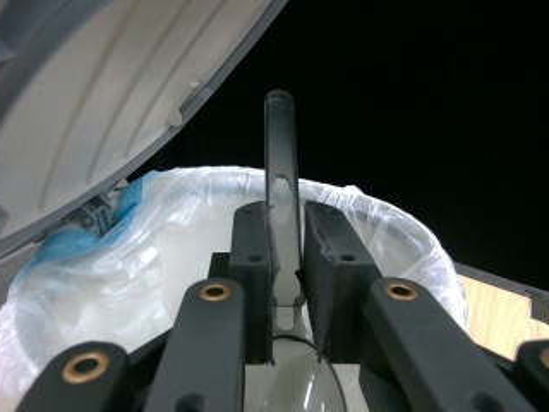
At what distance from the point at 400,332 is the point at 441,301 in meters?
0.135

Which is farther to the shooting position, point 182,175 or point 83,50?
point 182,175

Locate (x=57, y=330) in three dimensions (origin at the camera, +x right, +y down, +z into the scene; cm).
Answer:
(-10.5, 6.0, 17.3)

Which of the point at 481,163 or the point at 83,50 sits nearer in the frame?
the point at 83,50

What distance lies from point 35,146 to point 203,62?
0.380 ft

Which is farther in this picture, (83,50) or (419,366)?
(83,50)

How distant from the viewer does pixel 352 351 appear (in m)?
0.084

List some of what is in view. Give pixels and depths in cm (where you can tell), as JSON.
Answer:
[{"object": "lid", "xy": [91, 112], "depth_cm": 15.1}, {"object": "spoon", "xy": [280, 163]}]

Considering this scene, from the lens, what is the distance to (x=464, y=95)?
2.052ft

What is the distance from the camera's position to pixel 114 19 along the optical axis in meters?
0.117

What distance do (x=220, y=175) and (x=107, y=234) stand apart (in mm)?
97

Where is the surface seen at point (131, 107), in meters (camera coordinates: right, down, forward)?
(-0.072, -0.049, 0.182)

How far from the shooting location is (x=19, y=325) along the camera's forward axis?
0.154m

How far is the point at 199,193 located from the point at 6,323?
14.5 cm

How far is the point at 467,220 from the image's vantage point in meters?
0.704

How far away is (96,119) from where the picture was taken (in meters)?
0.160

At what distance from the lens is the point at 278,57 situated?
756 millimetres

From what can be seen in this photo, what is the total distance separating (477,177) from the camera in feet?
2.180
